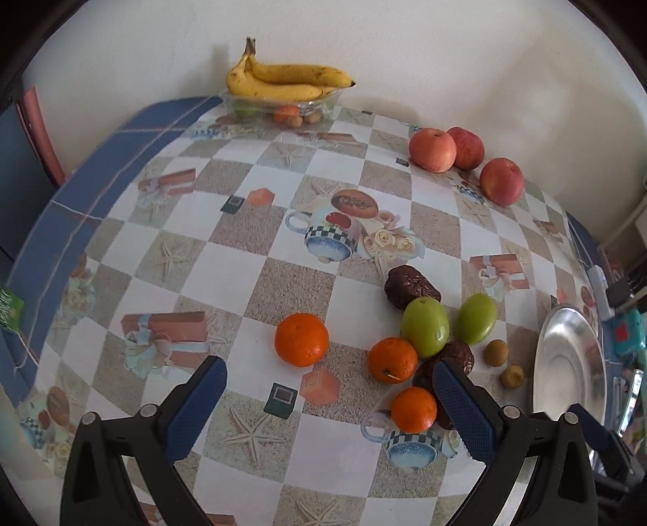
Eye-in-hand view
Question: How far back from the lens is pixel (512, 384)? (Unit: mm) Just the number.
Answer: 175

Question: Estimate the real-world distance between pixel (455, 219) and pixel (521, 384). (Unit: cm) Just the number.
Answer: 20.4

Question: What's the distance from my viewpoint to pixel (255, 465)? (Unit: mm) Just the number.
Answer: 142

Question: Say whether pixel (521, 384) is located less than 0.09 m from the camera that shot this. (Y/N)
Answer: N

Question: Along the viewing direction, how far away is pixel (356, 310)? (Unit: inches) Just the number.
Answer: 8.2

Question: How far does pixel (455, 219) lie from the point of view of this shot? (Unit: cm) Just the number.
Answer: 26.9

